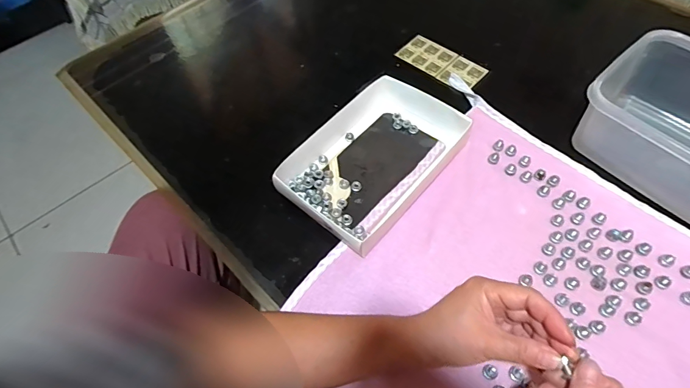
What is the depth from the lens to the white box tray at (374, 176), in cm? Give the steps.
Edge pixels: (427, 93), (313, 219)
True size across the line of sight ≈ 20.0 cm
Size in pixels = √((427 - 313)² + (219 - 93)²) = 170 px
Focal length ≈ 390 px
Depth = focal length · true size / size in pixels = 390 · 20.0 / 170 = 45.9 cm
